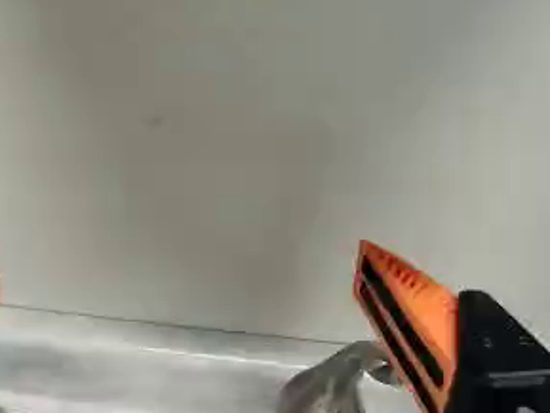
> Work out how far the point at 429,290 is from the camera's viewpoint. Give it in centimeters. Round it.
About 16 cm.
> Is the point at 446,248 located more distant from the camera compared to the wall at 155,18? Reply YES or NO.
YES.
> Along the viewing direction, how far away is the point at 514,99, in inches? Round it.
About 10 in.
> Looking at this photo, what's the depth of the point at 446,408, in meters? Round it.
About 0.14 m.
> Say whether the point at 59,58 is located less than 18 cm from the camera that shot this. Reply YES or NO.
NO.
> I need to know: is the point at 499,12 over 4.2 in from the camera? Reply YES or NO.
YES.
